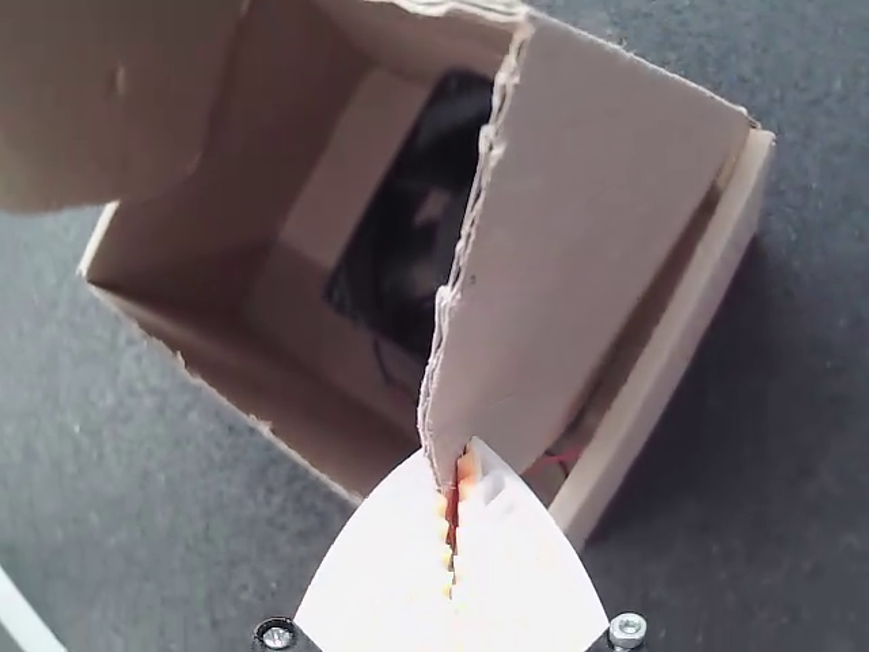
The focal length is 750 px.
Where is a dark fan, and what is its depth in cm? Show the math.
Pixel: (409, 245)
Edge pixels: (373, 335), (441, 76)
Apparent size = sqrt((441 - 373)^2 + (335 - 76)^2) = 268 px
Real size: about 9.4 cm
Distance = focal length * real size / apparent size = 750 * 9.4 / 268 = 26.3 cm
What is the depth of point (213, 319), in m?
0.278
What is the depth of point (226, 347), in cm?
25.3
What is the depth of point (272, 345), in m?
0.289
